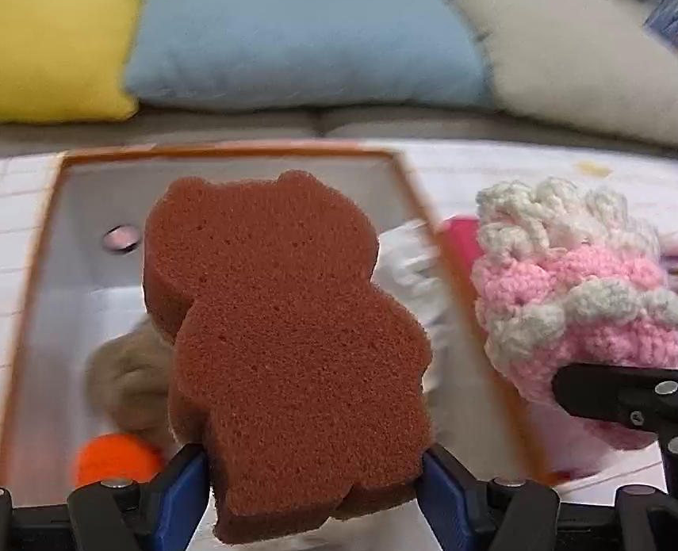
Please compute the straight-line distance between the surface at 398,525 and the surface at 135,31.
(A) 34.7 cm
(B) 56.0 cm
B

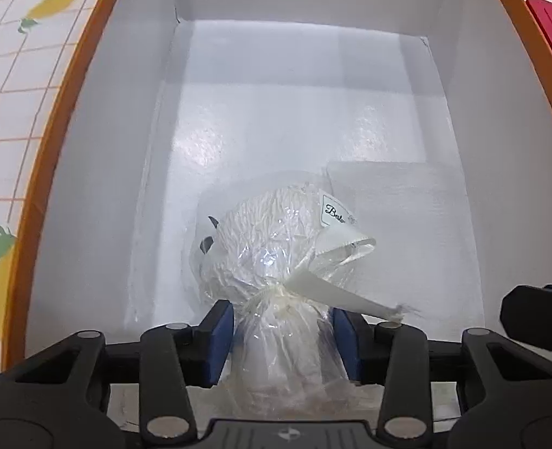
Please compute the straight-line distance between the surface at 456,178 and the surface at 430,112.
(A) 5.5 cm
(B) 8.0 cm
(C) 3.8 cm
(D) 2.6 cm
A

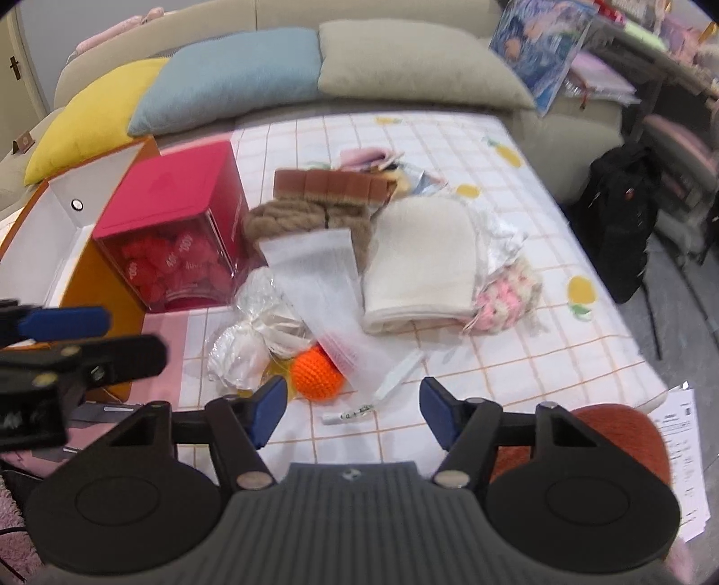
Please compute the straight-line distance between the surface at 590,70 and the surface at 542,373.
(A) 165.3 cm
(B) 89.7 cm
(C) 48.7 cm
B

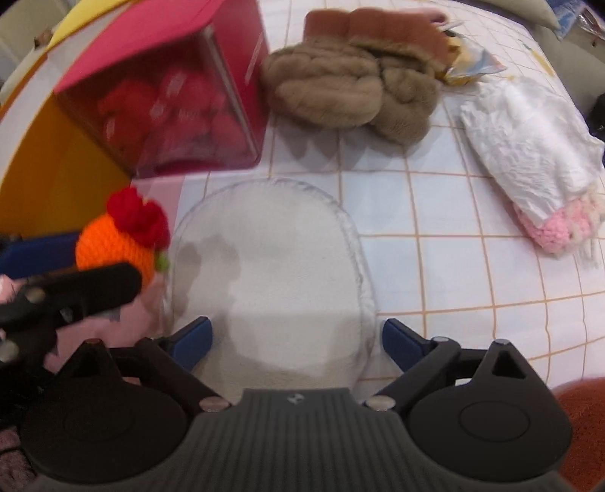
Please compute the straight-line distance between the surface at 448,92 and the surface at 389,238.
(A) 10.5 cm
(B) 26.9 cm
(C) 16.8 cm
C

